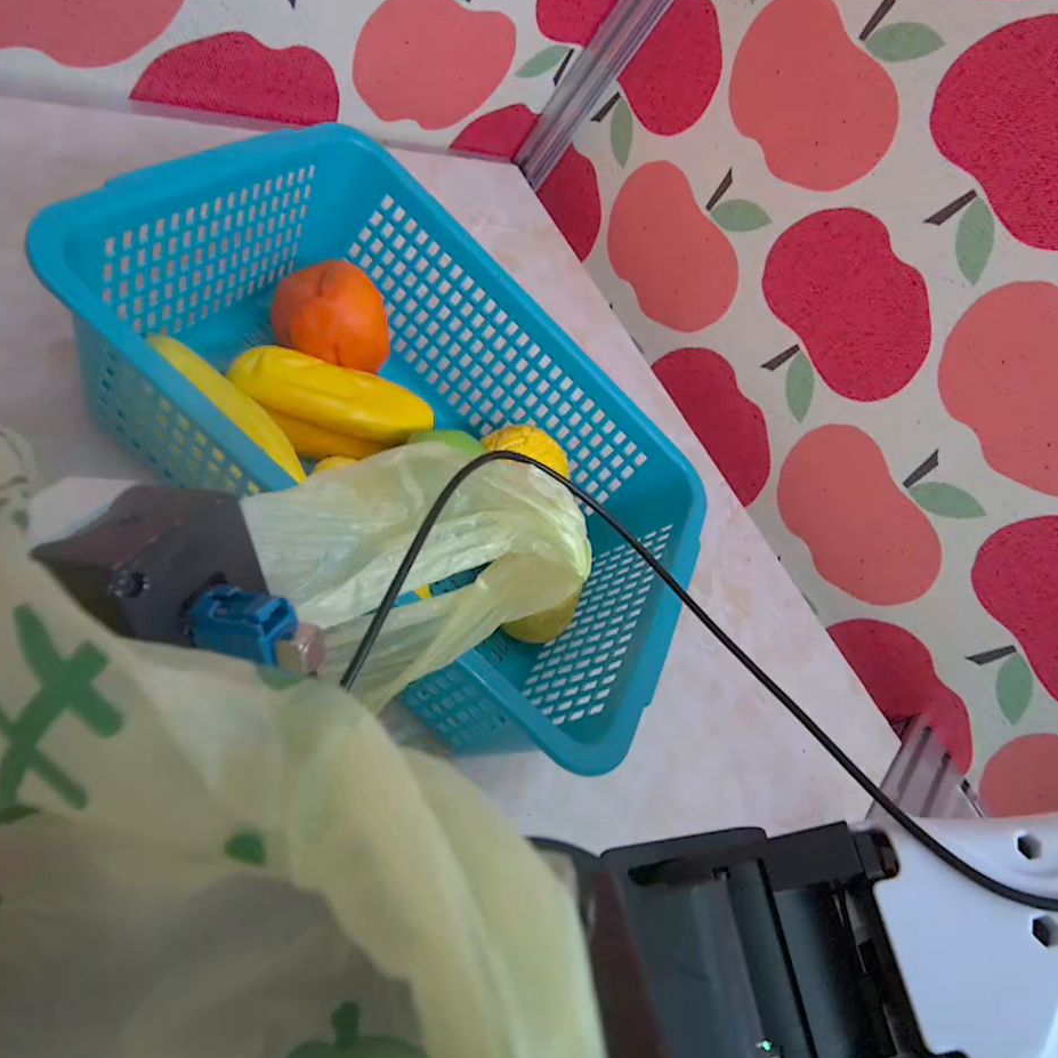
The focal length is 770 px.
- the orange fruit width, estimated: 72 mm
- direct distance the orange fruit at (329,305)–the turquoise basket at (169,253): 90 mm
